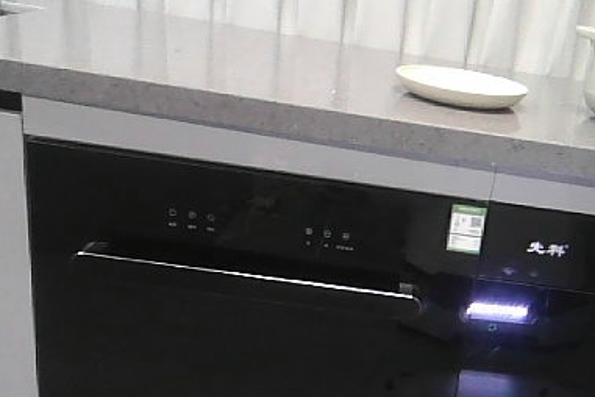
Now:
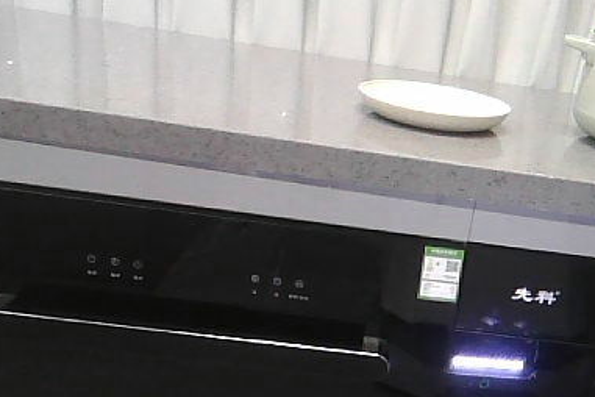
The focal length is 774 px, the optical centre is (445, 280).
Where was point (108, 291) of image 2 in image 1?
[186, 241]
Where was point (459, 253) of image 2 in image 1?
[482, 211]
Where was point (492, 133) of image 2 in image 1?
[511, 110]
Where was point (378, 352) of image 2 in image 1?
[413, 295]
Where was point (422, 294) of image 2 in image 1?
[450, 246]
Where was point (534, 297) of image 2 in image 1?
[546, 250]
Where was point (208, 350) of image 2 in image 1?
[267, 294]
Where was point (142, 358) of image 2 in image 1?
[213, 299]
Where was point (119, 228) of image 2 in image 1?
[197, 187]
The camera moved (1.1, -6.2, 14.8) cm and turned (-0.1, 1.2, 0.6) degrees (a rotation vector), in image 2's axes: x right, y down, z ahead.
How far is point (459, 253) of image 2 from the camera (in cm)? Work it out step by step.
Match in image 1: (482, 211)
Lens distortion: small
Corrected for the turn = (482, 211) rotated by (0.1, -1.2, -0.6) degrees = (465, 209)
Disparity in y = 209 - 253 = -44 px
Pixels from centre = 209 - 280 = -71 px
Depth = (focal length * move down - pixels from centre * move ahead) / disparity = (774 * (-6.2) - (-71) * 14.8) / (-44) = (-4798.8 - (-1050.8)) / (-44) = -3748 / (-44) = 85.2 cm
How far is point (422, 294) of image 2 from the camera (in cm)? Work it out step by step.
Match in image 1: (450, 246)
Lens distortion: small
Corrected for the turn = (450, 246) rotated by (0.1, -1.2, -0.6) degrees = (433, 245)
Disparity in y = 245 - 294 = -49 px
Pixels from centre = 245 - 280 = -35 px
Depth = (focal length * move down - pixels from centre * move ahead) / disparity = (774 * (-6.2) - (-35) * 14.8) / (-49) = (-4798.8 - (-518)) / (-49) = -4280.8 / (-49) = 87.4 cm
